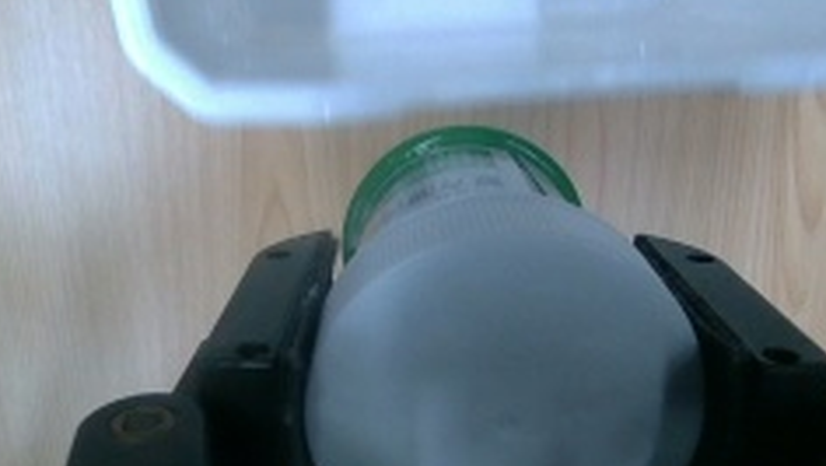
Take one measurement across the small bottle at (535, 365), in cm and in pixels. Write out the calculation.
True size ≈ 3.9 cm
Edge pixels: (327, 316), (698, 404)
Size in pixels = √((698 - 327)² + (404 - 316)²) = 381 px
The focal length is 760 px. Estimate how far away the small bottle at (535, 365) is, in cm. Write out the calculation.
Depth = focal length × true size / size in pixels = 760 × 3.9 / 381 = 7.8 cm
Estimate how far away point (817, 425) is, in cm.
7.4
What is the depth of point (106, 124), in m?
0.267
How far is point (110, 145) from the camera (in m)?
0.269
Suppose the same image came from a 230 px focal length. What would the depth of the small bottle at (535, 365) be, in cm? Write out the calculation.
Depth = focal length × true size / size in pixels = 230 × 3.9 / 381 = 2.4 cm
